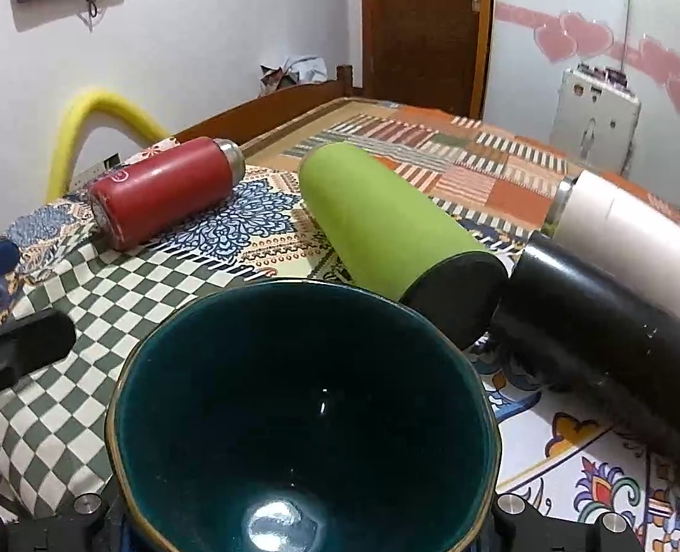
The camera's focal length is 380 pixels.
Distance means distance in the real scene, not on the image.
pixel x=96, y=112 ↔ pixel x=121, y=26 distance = 338 mm.
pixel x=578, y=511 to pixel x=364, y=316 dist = 139 mm.
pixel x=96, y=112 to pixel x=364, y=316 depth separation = 922 mm.
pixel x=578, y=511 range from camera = 122 mm.
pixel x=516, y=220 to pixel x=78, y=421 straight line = 731 mm.
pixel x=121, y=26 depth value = 966 mm.
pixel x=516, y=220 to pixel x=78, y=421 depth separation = 534 mm.
